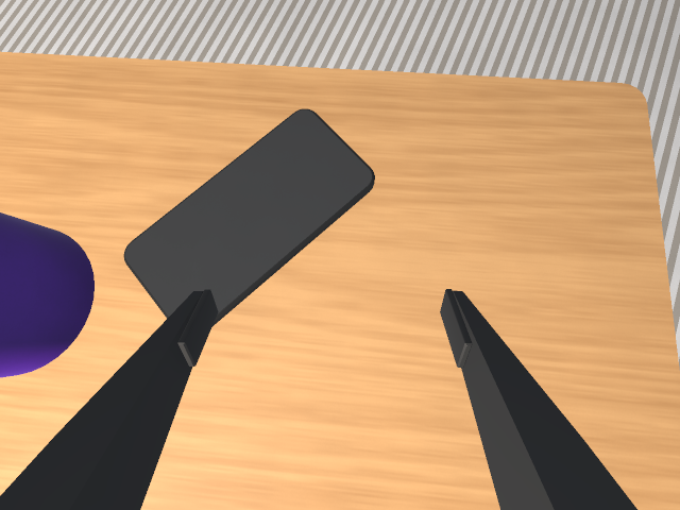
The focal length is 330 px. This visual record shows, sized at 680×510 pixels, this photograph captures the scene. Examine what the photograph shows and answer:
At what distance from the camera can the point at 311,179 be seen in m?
0.197

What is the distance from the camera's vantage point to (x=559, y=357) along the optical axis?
179 mm

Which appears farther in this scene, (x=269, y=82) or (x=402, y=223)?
(x=269, y=82)

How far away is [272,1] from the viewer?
0.237 meters

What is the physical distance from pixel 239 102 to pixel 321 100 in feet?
0.181

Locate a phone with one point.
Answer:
[251,216]

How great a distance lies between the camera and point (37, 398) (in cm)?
18.4

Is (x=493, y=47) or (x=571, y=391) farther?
(x=493, y=47)

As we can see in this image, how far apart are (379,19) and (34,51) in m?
0.249

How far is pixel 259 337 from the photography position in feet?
0.612

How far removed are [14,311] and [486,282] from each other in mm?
238

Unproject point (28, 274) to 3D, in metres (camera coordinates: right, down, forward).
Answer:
(-0.149, 0.009, 0.156)

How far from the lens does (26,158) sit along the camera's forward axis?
216 millimetres

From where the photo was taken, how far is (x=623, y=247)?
19.1 cm

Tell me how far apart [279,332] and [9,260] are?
0.129 meters

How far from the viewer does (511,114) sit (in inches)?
8.31

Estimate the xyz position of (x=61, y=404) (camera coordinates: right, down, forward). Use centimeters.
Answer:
(-15.6, 8.4, 18.3)

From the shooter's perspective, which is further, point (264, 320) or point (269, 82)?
point (269, 82)
